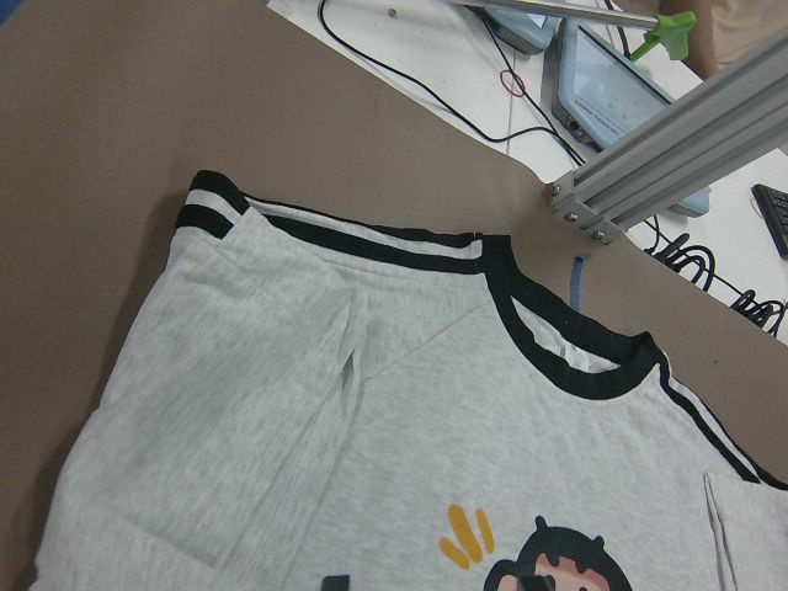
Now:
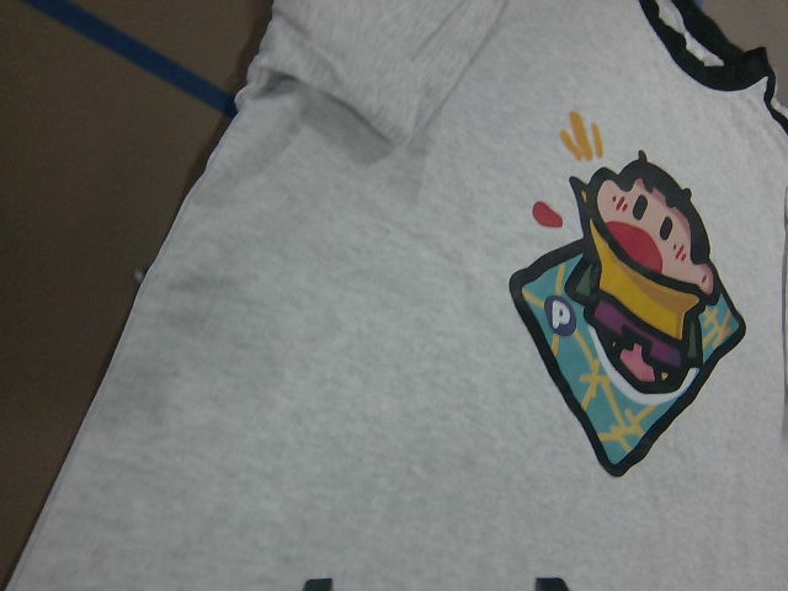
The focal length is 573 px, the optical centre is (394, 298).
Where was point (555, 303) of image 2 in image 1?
out of view
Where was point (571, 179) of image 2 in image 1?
out of view
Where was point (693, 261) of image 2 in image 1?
out of view
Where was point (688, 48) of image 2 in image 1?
[572, 364]
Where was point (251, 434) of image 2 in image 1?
out of view
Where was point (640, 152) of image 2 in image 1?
[538, 518]
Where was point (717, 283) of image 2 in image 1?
out of view
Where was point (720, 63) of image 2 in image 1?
[609, 365]
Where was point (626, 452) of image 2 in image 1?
out of view
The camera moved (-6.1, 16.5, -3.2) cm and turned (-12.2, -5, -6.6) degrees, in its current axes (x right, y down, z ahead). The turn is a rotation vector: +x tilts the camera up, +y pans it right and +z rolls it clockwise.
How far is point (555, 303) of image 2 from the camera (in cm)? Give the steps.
In image 1: out of view, so can't triangulate
Depth by eye ≈ 32.4 cm
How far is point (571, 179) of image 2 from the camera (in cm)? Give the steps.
In image 1: out of view, so can't triangulate
Depth by eye ≈ 34.6 cm
